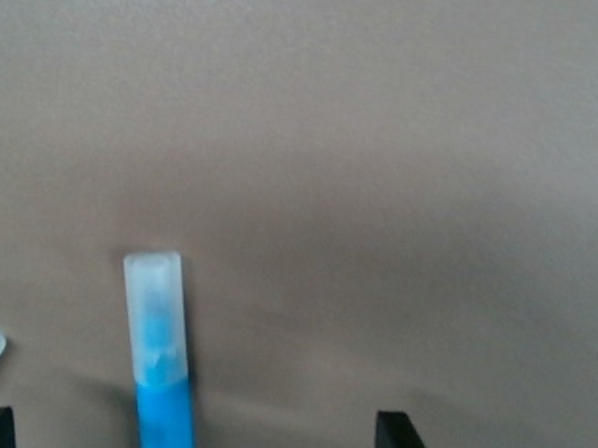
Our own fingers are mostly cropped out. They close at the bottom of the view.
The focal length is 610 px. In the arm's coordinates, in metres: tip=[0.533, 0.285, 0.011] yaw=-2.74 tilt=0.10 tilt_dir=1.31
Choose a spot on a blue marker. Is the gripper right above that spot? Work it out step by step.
Blue marker: at (160, 368)
Going straight down, the gripper lands at: (209, 392)
Gap right in the picture ≈ -0.013 m
Gap up in the picture ≈ 0.011 m
Picture right, in the arm's axes = (cos(yaw), sin(yaw)) = (cos(-2.74), sin(-2.74)) = (-0.920, -0.391)
Picture up, in the arm's axes = (-sin(yaw), cos(yaw)) = (0.391, -0.920)
Move = gap right × picture right + gap up × picture up = -0.013 × (-0.920, -0.391) + 0.011 × (0.391, -0.920) = (0.016, -0.005) m
Goal = tip + move = (0.533, 0.285) + (0.016, -0.005) = (0.549, 0.280) m
Length of the move = √(0.016² + (-0.005)²) = 0.017 m
Lined up (within 0.02 m)? 0.017 < 0.02, so yes
